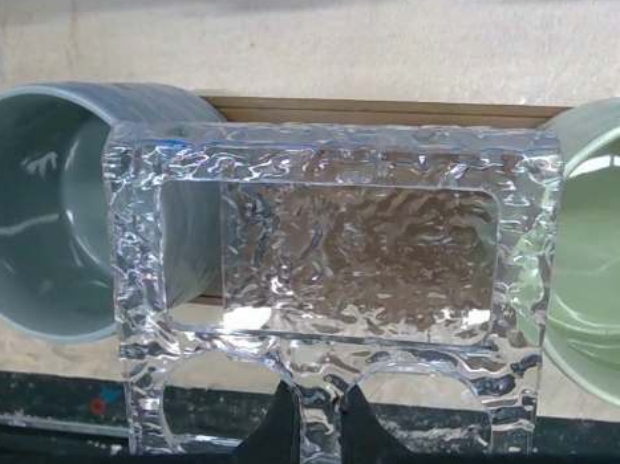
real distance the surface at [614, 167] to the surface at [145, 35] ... 0.235 meters
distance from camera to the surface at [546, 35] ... 0.260 meters
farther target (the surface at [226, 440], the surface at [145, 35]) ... the surface at [145, 35]
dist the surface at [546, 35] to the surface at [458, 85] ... 0.044 meters
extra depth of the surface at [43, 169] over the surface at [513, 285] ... 0.137 meters
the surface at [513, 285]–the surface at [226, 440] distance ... 0.082 meters
